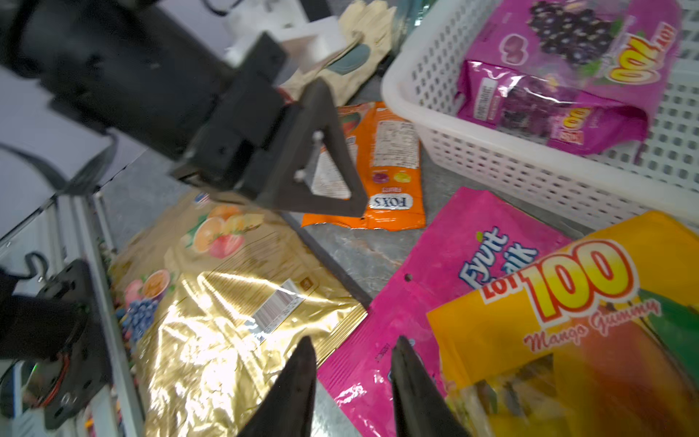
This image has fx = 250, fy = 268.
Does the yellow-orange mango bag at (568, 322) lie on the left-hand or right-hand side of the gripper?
Right
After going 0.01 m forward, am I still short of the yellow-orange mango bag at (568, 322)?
Yes
